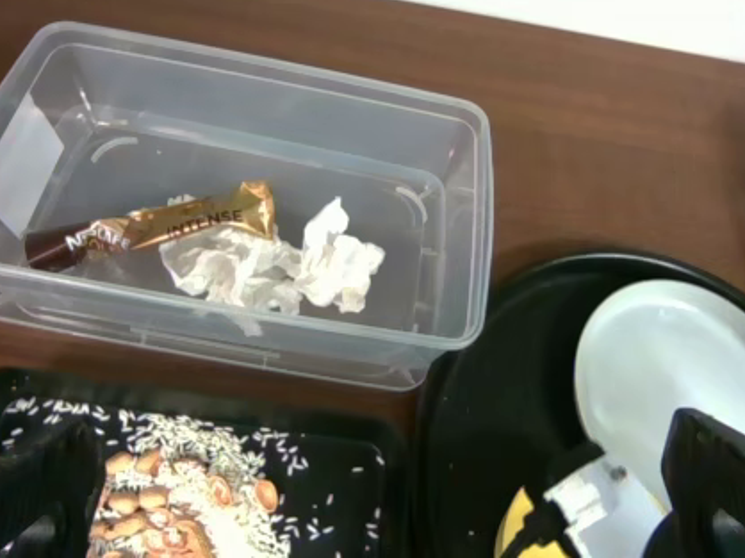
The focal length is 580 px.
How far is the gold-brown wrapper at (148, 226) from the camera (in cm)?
38.0
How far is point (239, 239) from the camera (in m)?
0.405
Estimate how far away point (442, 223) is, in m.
0.473
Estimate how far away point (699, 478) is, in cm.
8.6
